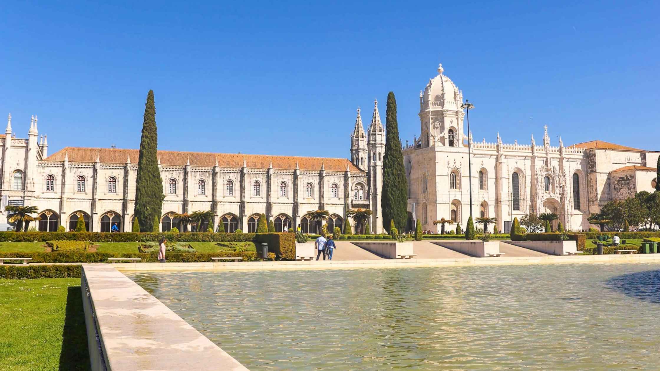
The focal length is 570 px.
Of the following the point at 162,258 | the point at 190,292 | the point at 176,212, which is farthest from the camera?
the point at 176,212

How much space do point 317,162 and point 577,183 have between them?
115 feet

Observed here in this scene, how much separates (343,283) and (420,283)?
2645 millimetres

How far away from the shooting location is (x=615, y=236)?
1678 inches

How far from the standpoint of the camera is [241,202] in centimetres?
6397

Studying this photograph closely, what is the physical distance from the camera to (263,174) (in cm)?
6544

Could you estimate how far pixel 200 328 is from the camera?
10.6 m

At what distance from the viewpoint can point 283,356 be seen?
8422 millimetres

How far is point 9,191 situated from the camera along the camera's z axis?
55406 mm

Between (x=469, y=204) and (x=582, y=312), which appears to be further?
(x=469, y=204)

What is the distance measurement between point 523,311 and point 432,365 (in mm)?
5614

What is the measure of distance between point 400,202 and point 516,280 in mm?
38870

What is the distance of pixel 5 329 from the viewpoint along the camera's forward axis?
33.3 feet

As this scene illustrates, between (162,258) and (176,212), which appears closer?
(162,258)

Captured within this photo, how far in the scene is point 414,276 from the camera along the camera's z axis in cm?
2195

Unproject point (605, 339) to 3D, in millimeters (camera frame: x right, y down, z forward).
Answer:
(4774, 2664, 9828)

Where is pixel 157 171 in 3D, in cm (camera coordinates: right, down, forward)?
(-1608, -130, 5275)

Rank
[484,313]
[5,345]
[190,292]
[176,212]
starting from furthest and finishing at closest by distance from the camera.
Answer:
1. [176,212]
2. [190,292]
3. [484,313]
4. [5,345]

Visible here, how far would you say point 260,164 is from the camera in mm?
67812

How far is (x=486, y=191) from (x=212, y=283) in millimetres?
55800

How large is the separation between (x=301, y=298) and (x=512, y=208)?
2389 inches

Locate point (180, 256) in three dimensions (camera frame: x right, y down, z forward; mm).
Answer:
(-7121, 3395, 27047)

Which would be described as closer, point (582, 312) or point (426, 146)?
point (582, 312)
